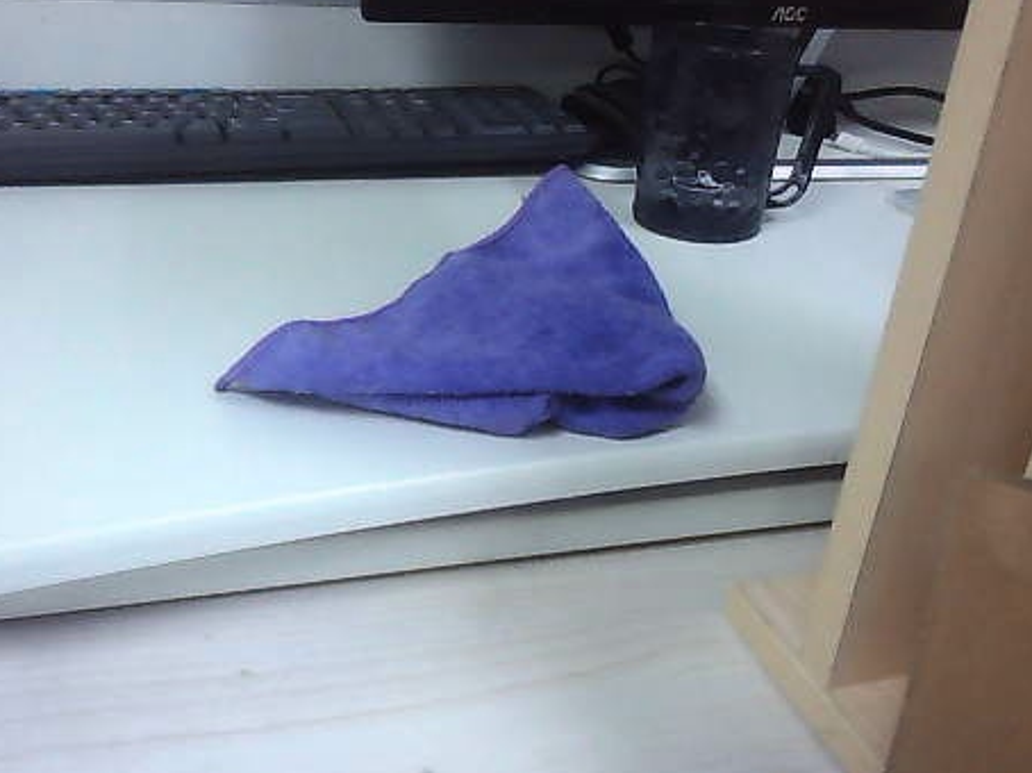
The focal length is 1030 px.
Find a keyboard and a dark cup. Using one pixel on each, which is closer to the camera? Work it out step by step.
Keyboard: pixel (178, 128), depth ≈ 59.0 cm
Dark cup: pixel (698, 128), depth ≈ 52.7 cm
Comparison: 52.7 < 59.0
Answer: dark cup
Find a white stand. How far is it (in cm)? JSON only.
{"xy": [110, 419], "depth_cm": 36.5}
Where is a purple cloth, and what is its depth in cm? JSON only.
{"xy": [496, 330], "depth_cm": 36.7}
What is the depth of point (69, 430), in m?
0.356
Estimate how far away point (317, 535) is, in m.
0.336
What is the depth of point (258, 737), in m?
0.315
